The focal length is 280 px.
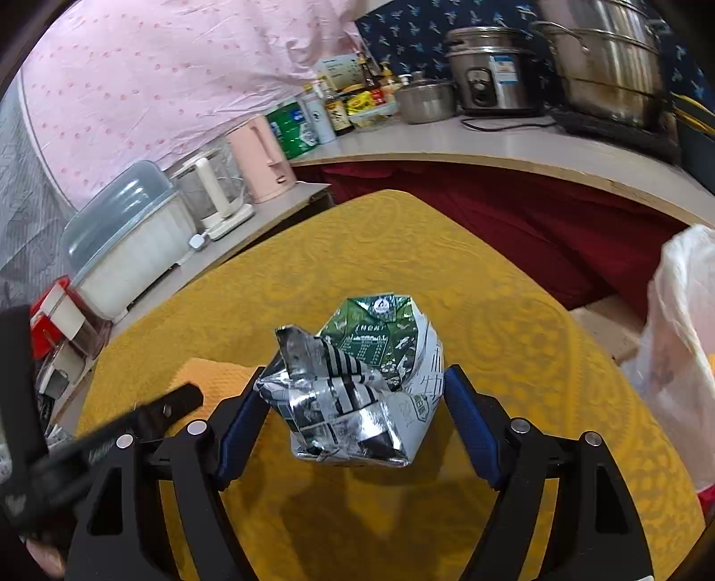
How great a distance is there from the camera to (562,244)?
0.405 m

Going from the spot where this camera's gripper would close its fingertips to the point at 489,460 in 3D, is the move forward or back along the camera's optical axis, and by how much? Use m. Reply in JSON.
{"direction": "back", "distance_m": 0.065}

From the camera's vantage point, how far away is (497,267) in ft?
0.696

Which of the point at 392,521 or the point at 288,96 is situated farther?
the point at 288,96

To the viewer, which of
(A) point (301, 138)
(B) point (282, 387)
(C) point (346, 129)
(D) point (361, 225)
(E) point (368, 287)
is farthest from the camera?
(C) point (346, 129)

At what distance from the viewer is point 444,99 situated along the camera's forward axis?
573mm

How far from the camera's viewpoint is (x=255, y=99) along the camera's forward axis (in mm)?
721

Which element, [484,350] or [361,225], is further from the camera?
[361,225]

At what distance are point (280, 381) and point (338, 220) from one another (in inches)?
12.34

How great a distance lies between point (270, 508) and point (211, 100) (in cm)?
100.2

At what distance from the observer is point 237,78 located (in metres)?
0.629

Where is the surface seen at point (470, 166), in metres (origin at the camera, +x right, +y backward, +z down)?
(0.204, -0.440, -0.247)

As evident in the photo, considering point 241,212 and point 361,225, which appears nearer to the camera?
point 361,225

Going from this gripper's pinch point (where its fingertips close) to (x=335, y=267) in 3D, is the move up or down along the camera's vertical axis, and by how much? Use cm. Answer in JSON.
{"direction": "up", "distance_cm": 7.2}

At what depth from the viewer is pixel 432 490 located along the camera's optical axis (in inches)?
4.42

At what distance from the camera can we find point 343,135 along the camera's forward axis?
33.26 inches

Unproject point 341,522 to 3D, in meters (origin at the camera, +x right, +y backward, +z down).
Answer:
(-0.010, -0.112, 0.117)

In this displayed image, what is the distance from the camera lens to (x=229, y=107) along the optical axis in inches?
26.49

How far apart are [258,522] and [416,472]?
0.334 feet

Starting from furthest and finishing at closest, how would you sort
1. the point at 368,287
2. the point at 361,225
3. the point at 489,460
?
the point at 361,225 > the point at 368,287 > the point at 489,460

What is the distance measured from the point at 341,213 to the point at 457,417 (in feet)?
1.138

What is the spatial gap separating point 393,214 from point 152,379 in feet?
1.212

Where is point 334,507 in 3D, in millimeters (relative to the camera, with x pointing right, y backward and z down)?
(-13, -119, 112)

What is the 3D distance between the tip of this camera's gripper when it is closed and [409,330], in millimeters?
32

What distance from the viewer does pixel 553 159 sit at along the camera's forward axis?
0.888ft

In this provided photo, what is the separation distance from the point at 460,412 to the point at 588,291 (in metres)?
0.553

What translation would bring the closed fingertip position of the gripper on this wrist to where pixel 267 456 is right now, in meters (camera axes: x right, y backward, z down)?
(-0.061, -0.024, 0.066)
